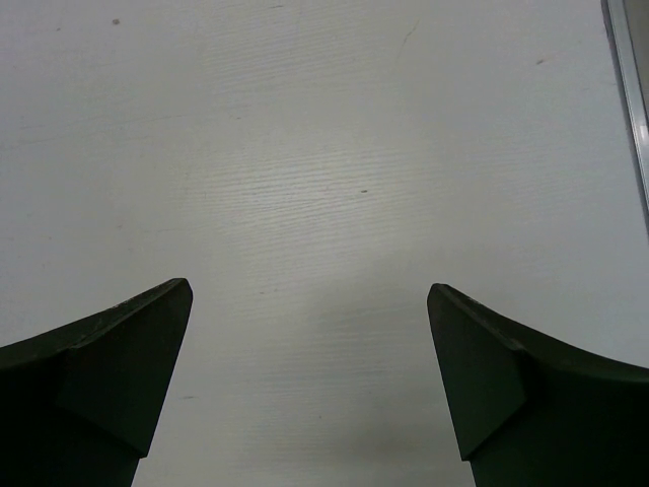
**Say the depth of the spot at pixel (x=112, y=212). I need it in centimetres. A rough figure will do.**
Maybe 33 centimetres.

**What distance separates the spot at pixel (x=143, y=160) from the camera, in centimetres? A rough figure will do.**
It's about 33 centimetres away.

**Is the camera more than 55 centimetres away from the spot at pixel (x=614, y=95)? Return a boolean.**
False

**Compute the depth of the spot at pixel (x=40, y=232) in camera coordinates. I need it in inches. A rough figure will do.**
Close to 13 inches.

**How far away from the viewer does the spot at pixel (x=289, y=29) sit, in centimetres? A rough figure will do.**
About 33 centimetres.

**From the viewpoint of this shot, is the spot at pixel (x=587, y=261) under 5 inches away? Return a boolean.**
False

